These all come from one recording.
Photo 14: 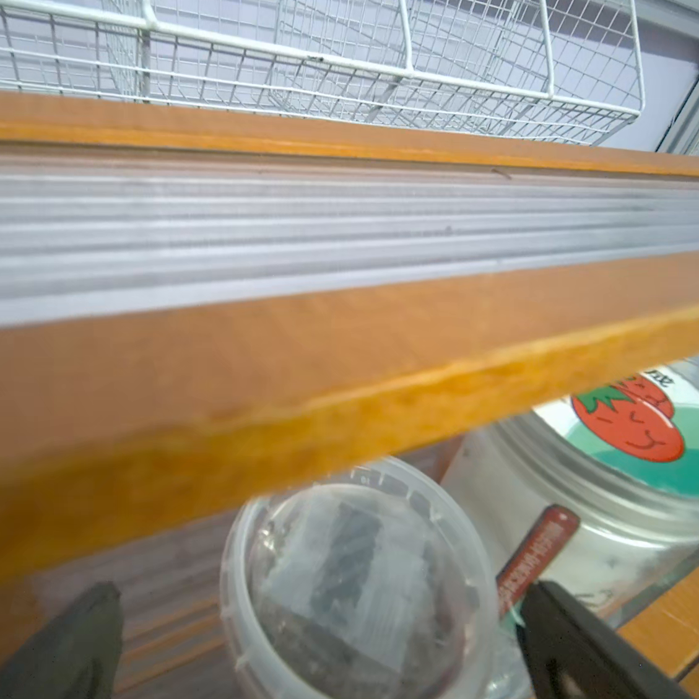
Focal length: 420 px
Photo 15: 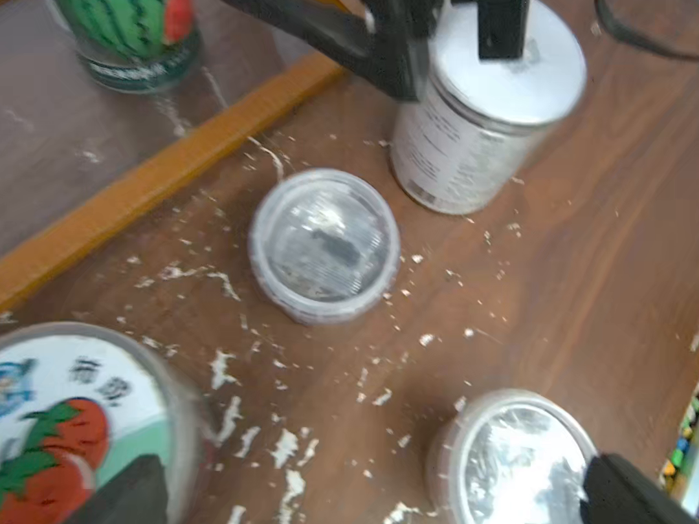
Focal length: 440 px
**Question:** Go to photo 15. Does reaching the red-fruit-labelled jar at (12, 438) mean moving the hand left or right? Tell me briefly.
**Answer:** To grasp the red-fruit-labelled jar at (12, 438), the jaws have to slide left.

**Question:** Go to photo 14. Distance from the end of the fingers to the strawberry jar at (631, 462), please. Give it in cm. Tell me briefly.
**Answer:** From the fingertips, the distance to the strawberry jar at (631, 462) comes to 9.3 cm.

